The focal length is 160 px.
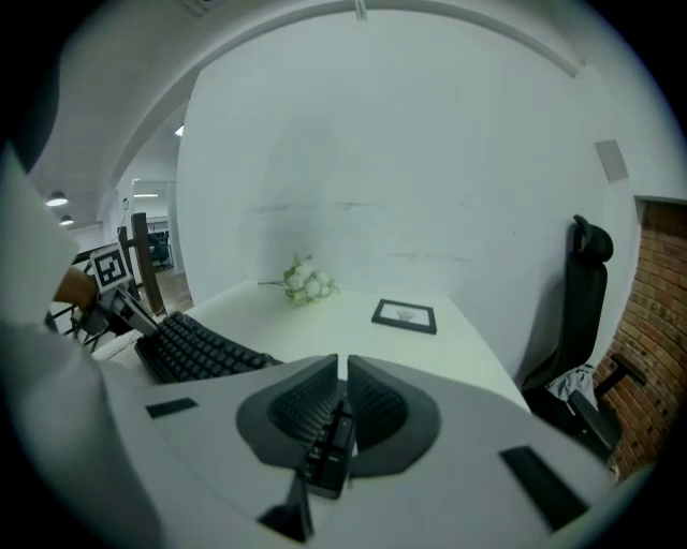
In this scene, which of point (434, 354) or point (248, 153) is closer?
point (434, 354)

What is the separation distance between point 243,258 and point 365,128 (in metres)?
0.670

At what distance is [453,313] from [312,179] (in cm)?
60.3

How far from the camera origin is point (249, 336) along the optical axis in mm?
315

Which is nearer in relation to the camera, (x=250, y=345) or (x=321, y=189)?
(x=250, y=345)

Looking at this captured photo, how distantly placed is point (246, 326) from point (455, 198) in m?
0.685

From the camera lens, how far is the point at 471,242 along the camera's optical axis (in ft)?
1.443

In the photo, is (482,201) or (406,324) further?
(482,201)

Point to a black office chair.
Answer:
[585,290]

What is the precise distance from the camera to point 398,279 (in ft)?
1.704

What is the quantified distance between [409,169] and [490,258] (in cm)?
39.5

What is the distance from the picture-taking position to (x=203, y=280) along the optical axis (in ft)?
2.345

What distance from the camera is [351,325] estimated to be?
0.372m

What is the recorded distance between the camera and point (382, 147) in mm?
417

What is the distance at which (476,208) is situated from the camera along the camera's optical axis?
0.410m

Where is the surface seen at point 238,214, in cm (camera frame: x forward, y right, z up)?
(56.9, -43.1, 23.7)

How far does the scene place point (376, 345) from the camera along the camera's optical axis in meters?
0.304

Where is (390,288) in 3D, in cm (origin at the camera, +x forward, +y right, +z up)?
(53.4, 15.3, -5.3)
